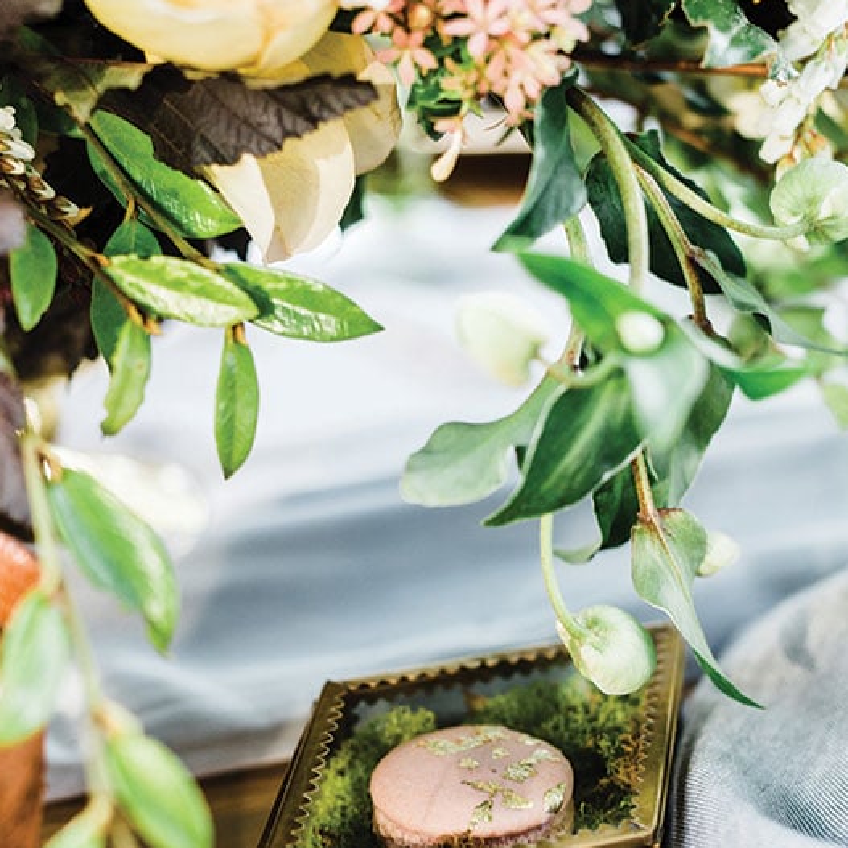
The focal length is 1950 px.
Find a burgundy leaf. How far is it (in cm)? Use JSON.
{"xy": [229, 113], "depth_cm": 36.4}
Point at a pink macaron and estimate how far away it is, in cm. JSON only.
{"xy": [470, 792], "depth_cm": 42.0}
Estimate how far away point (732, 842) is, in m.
0.41
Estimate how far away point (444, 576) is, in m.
0.55
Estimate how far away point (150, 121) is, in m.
0.37
